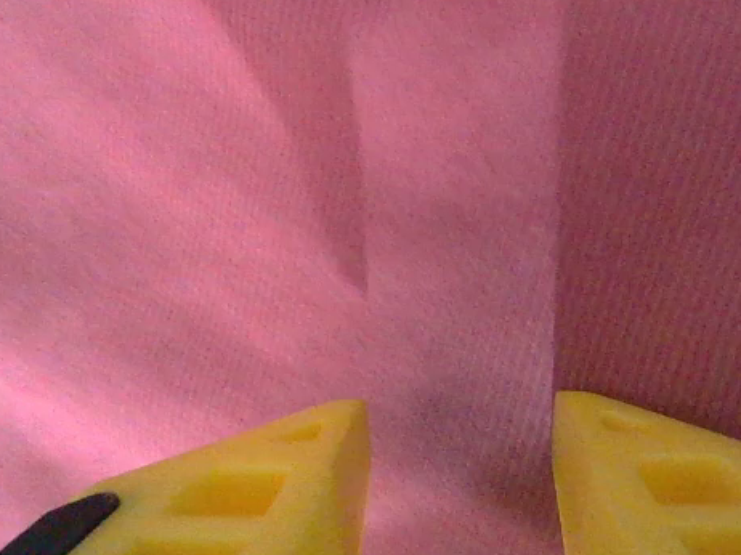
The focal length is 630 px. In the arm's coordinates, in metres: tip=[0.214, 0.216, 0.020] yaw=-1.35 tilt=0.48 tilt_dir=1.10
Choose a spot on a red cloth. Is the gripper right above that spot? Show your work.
Red cloth: pixel (443, 114)
Where the gripper would land: (476, 405)
Error right in the image ≈ -0.004 m
Error up in the image ≈ 0.046 m
Image right, in the arm's axes = (cos(yaw), sin(yaw)) = (cos(-1.35), sin(-1.35)) = (0.219, -0.976)
Image up, in the arm's axes = (-sin(yaw), cos(yaw)) = (0.976, 0.219)
Move = error right × image right + error up × image up = -0.004 × (0.219, -0.976) + 0.046 × (0.976, 0.219) = (0.044, 0.014) m
Target = tip + move = (0.214, 0.216) + (0.044, 0.014) = (0.258, 0.230) m
Length of the move = √(0.044² + 0.014²) = 0.046 m
Lined up (within 0.02 m)? 0.046 ≥ 0.02, so no
